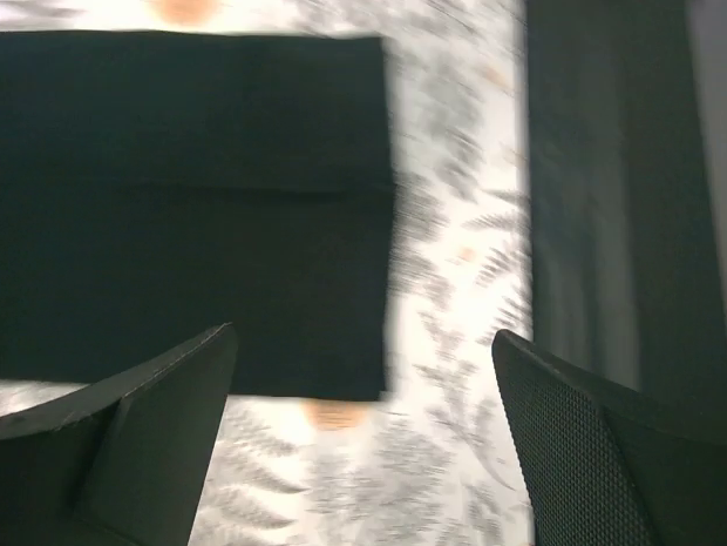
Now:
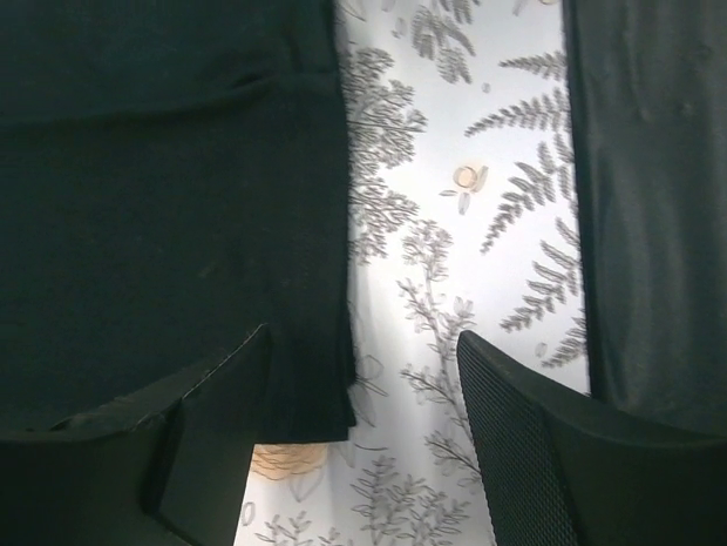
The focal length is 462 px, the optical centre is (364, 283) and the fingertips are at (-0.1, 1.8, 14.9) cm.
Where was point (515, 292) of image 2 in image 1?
[486, 323]
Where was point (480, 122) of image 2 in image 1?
[473, 224]
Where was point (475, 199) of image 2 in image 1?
[467, 266]
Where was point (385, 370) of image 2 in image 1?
[405, 363]
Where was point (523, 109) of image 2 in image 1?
[498, 219]
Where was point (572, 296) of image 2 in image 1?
[523, 330]
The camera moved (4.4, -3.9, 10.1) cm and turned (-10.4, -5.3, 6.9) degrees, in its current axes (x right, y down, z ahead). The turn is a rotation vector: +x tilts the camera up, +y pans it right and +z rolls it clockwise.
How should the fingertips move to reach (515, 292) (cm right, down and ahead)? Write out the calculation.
Match in image 1: (486, 323)
Lens distortion: small
Corrected for the turn = (486, 323) rotated by (10.4, 5.3, -6.9) degrees = (533, 221)
Disparity in y = 221 − 292 = -71 px
Pixels from centre = 221 − 283 = -62 px
Depth = (focal length × move down − pixels from centre × move ahead) ÷ disparity = (462 × (-3.9) − (-62) × 10.1) ÷ (-71) = (-1801.8 − (-626.2)) ÷ (-71) = -1175.6 ÷ (-71) = 16.6 cm
Right of the camera = (x − centre x) × depth ÷ focal length = (515 − 364) × 16.6 ÷ 462 = 5.4 cm
Down from the camera = (y − centre y) × depth ÷ focal length = (292 − 283) × 16.6 ÷ 462 = 0.3 cm
Offset = (right, down, depth) − fingertips = (5.4, 0.3, 16.6) − (-0.1, 1.8, 14.9) = (5.5, -1.5, 1.7) cm
Between the fingers? no
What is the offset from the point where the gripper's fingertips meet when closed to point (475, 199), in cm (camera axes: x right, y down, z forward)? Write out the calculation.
Match in image 1: (467, 266)
Lens distortion: small
Corrected for the turn = (467, 266) rotated by (10.4, 5.3, -6.9) degrees = (508, 163)
Disparity in y = 163 − 199 = -36 px
Pixels from centre = 163 − 283 = -120 px
Depth = (focal length × move down − pixels from centre × move ahead) ÷ disparity = (462 × (-3.9) − (-120) × 10.1) ÷ (-36) = (-1801.8 − (-1212)) ÷ (-36) = -589.8 ÷ (-36) = 16.4 cm
Right of the camera = (x − centre x) × depth ÷ focal length = (475 − 364) × 16.4 ÷ 462 = 3.9 cm
Down from the camera = (y − centre y) × depth ÷ focal length = (199 − 283) × 16.4 ÷ 462 = -3.0 cm
Offset = (right, down, depth) − fingertips = (3.9, -3.0, 16.4) − (-0.1, 1.8, 14.9) = (4.0, -4.8, 1.5) cm
Between the fingers? no
